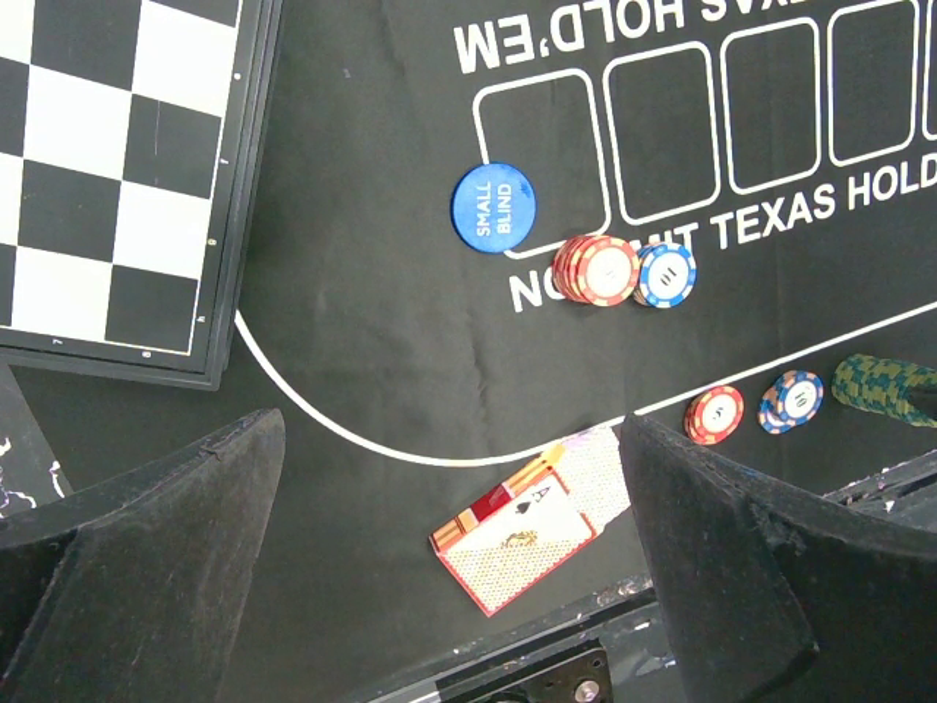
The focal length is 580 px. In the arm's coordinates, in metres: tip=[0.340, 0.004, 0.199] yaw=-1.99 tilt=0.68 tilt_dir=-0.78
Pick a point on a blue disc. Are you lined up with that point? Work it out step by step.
Blue disc: at (495, 198)
Spot straight below the gripper: (361, 311)
Error right in the picture ~ 0.076 m
Error up in the picture ~ 0.061 m
Picture right, in the arm's axes = (cos(yaw), sin(yaw)) = (cos(-1.99), sin(-1.99)) = (-0.407, -0.913)
Picture up, in the arm's axes = (-sin(yaw), cos(yaw)) = (0.913, -0.407)
Move = error right * picture right + error up * picture up = 0.076 * (-0.407, -0.913) + 0.061 * (0.913, -0.407) = (0.025, -0.094) m
Goal = tip + move = (0.340, 0.004) + (0.025, -0.094) = (0.365, -0.090) m
Length of the move = sqrt(0.025**2 + (-0.094)**2) = 0.097 m
Lined up (within 0.02 m)? 0.097 >= 0.02, so no
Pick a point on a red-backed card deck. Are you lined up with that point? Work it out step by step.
Red-backed card deck: at (558, 504)
Spot straight below the gripper: (361, 311)
Error right in the picture ~ 0.119 m
Error up in the picture ~ -0.127 m
Picture right, in the arm's axes = (cos(yaw), sin(yaw)) = (cos(-1.99), sin(-1.99)) = (-0.407, -0.913)
Picture up, in the arm's axes = (-sin(yaw), cos(yaw)) = (0.913, -0.407)
Move = error right * picture right + error up * picture up = 0.119 * (-0.407, -0.913) + (-0.127) * (0.913, -0.407) = (-0.164, -0.057) m
Goal = tip + move = (0.340, 0.004) + (-0.164, -0.057) = (0.176, -0.053) m
Length of the move = sqrt((-0.164)**2 + (-0.057)**2) = 0.174 m
Lined up (within 0.02 m)? 0.174 >= 0.02, so no
